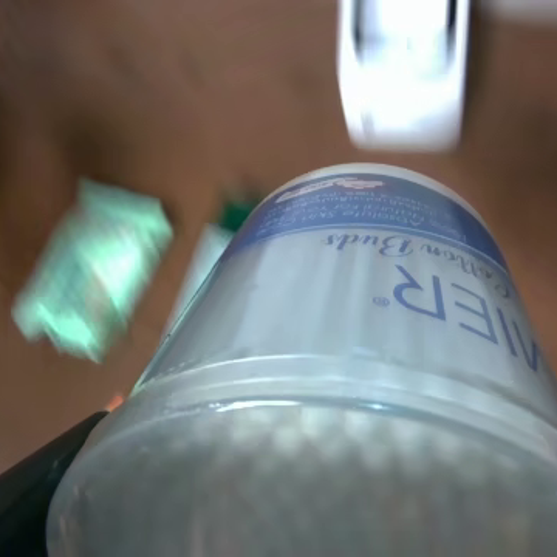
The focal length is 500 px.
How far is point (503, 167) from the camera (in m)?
0.378
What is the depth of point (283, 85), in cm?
42.8
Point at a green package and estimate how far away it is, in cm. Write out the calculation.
Location: (76, 300)
Endpoints: (55, 344), (132, 193)
Apparent size = sqrt((132 - 55)^2 + (344 - 193)^2) = 169 px
True size ≈ 13.5 cm
Depth = focal length * true size / apparent size = 500 * 13.5 / 169 = 39.9 cm
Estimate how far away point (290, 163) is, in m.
0.412
